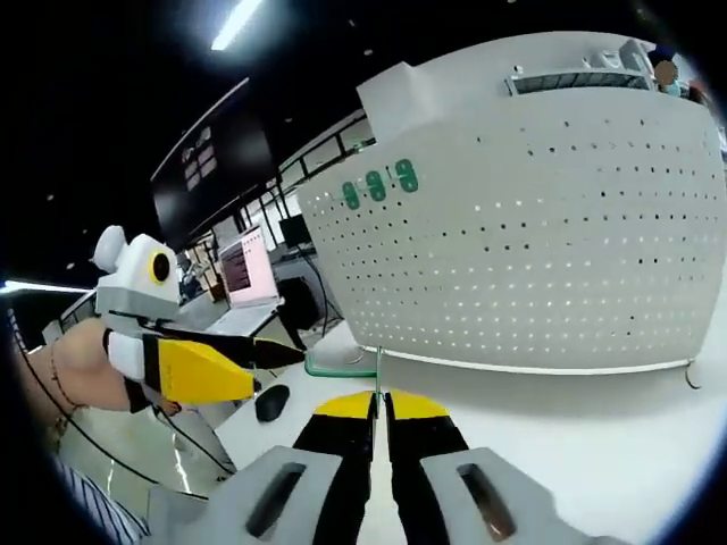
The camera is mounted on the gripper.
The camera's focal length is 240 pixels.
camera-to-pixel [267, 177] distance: 502mm
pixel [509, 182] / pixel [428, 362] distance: 333mm
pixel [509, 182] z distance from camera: 217mm
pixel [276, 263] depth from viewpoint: 2949mm
